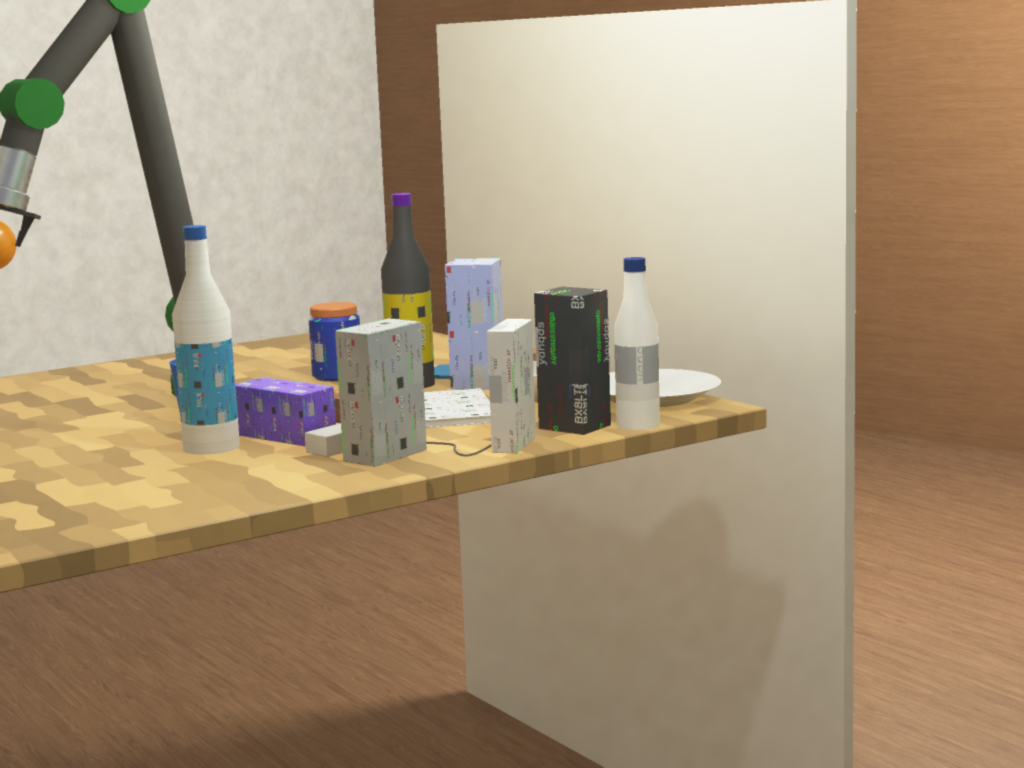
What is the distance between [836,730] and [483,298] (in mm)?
860

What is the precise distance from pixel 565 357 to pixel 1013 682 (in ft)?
5.46

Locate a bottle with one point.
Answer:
(636, 353)

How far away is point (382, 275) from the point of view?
8.310 feet

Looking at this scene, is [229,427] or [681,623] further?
[681,623]

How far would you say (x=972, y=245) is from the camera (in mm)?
5188

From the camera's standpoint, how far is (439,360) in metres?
2.78

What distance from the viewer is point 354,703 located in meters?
3.41

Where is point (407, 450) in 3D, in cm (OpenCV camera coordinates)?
(-13.6, 8.7, 212.8)

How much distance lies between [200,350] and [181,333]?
0.03 metres

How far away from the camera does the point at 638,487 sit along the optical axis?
9.353 feet

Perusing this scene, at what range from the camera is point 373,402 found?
2068 millimetres

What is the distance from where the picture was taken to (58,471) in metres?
2.12

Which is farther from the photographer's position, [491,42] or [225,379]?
[491,42]

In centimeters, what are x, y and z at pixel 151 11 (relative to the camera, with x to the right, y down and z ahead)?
(-133.1, -137.5, 603.2)

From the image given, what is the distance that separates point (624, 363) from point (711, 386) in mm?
234

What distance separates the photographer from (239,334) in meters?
6.50

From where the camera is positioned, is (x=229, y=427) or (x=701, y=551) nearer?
(x=229, y=427)
